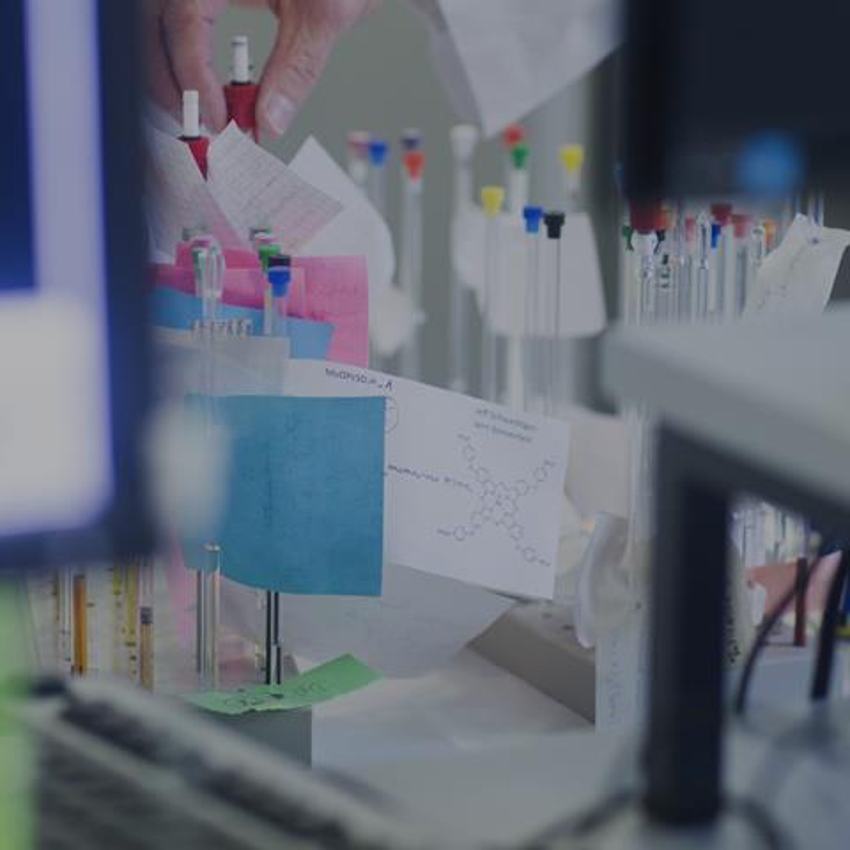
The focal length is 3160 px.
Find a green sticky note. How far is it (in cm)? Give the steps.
Position in the image: (293, 689)
Endpoints: (190, 702), (376, 673)
Size in the image = sqrt((376 - 190)^2 + (702 - 673)^2) = 188 px
True size ≈ 7.2 cm
Distance from the camera = focal length * true size / size in the image = 3160 * 7.2 / 188 = 121.0 cm
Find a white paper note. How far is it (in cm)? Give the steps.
Position in the image: (379, 622)
Endpoints: (227, 622), (510, 604)
Size in the image = sqrt((510 - 227)^2 + (622 - 604)^2) = 284 px
True size ≈ 11.0 cm
Distance from the camera = focal length * true size / size in the image = 3160 * 11.0 / 284 = 122.4 cm
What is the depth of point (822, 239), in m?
1.25
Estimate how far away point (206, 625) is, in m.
1.21
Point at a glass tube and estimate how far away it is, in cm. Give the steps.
Position in the image: (459, 291)
Endpoints: (455, 390), (463, 124)
Size in the image = sqrt((463 - 455)^2 + (390 - 124)^2) = 266 px
True size ≈ 13.2 cm
Distance from the camera = focal length * true size / size in the image = 3160 * 13.2 / 266 = 156.8 cm
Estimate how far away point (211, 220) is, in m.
1.23
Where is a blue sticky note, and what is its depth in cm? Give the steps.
Position in the image: (303, 494)
Endpoints: (296, 399), (310, 592)
Size in the image = sqrt((310 - 296)^2 + (592 - 399)^2) = 194 px
True size ≈ 7.3 cm
Distance from the camera = focal length * true size / size in the image = 3160 * 7.3 / 194 = 118.9 cm
